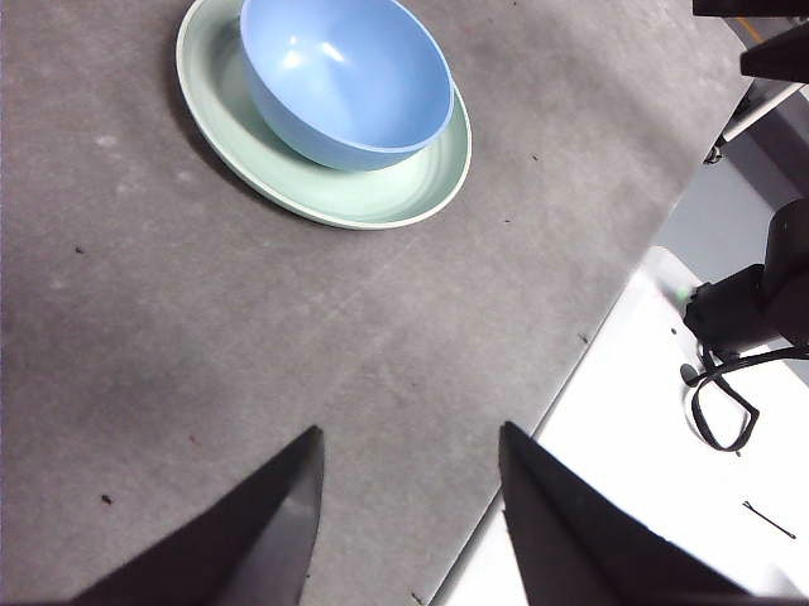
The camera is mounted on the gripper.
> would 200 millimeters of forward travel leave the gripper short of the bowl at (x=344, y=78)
Yes
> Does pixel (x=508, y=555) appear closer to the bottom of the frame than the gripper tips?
Yes
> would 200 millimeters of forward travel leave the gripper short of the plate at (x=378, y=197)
Yes
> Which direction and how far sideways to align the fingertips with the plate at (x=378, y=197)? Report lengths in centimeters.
2.5 centimeters left
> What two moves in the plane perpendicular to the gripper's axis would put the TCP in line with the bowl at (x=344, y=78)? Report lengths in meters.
0.051 meters left, 0.078 meters up
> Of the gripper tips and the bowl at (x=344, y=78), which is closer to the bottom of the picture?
The gripper tips
